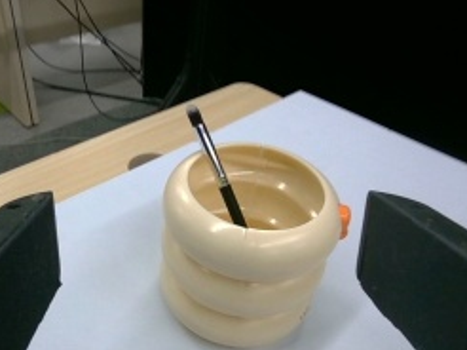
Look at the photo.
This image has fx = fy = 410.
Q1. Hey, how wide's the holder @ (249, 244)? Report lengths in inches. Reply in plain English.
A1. The real width of the holder @ (249, 244) is roughly 4 inches.

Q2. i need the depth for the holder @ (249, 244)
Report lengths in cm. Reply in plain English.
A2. Seen from the camera, the holder @ (249, 244) lies at a depth of 20 centimetres.

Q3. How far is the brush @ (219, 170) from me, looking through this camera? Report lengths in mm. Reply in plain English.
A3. Along the camera's viewing axis, the brush @ (219, 170) is 250 millimetres out.

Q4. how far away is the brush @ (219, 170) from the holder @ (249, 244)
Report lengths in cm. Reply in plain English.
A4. The holder @ (249, 244) and the brush @ (219, 170) are 6 centimetres apart.

